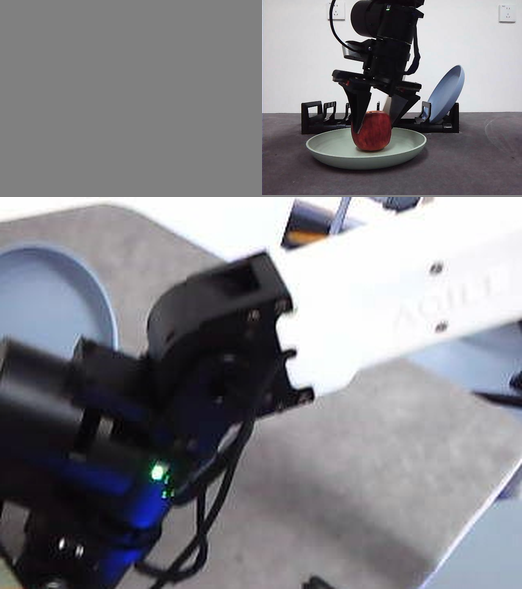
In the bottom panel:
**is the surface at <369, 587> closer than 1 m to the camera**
yep

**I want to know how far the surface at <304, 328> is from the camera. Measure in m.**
about 0.314 m

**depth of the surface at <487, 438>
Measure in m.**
about 0.919 m

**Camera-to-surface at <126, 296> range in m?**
about 0.965 m

